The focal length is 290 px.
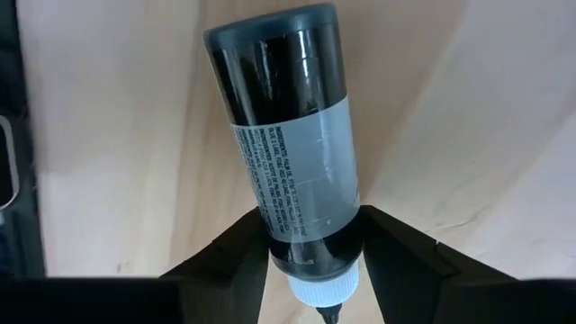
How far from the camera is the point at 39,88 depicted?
11.6 centimetres

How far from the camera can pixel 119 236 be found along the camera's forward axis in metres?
0.147

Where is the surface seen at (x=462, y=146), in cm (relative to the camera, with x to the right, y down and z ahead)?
(5.9, -0.6, 10.0)

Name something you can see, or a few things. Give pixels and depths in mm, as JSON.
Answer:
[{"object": "dark sauce bottle", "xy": [283, 134], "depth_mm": 72}, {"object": "white cap", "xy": [317, 290], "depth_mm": 91}]

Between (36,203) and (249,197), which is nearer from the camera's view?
(249,197)

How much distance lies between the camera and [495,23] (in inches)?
3.24

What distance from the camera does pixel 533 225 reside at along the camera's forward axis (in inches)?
4.30

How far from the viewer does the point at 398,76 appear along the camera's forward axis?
0.093 meters

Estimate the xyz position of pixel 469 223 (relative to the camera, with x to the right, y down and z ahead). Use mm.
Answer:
(70, 23, 113)

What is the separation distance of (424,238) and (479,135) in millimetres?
46

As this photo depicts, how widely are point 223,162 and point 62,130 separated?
0.072 metres

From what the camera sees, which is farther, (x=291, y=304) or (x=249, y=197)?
(x=291, y=304)

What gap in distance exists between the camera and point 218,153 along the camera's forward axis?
0.381ft

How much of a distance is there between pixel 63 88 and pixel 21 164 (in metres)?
0.039

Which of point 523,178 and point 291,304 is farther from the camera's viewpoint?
point 291,304

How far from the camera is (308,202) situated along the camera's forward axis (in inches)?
3.12

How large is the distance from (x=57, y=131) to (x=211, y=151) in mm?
70

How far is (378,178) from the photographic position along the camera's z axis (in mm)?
110
